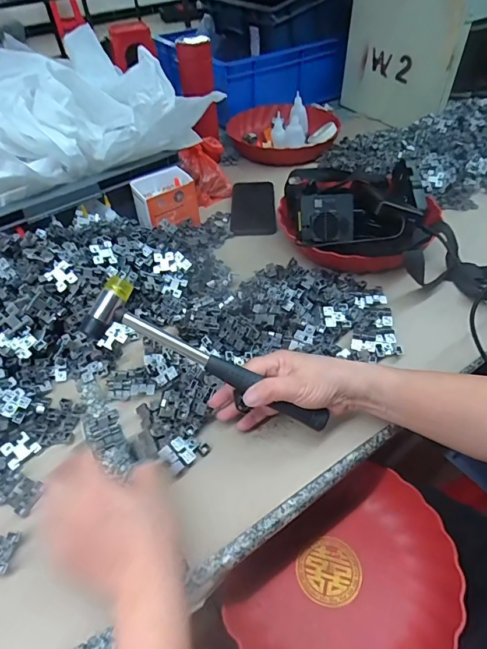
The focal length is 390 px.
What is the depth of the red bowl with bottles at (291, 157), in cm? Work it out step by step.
Endpoints: (226, 131), (340, 131)
Real size ≈ 25.3 cm
Size in pixels = 340 - 226 = 114 px
Distance = focal length * real size / size in pixels = 390 * 25.3 / 114 = 86.6 cm
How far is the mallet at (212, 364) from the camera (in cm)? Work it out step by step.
Endpoints: (88, 312), (329, 412)
Real size ≈ 25.0 cm
Size in pixels = sqrt((329 - 88)^2 + (412 - 312)^2) = 261 px
Distance = focal length * real size / size in pixels = 390 * 25.0 / 261 = 37.4 cm
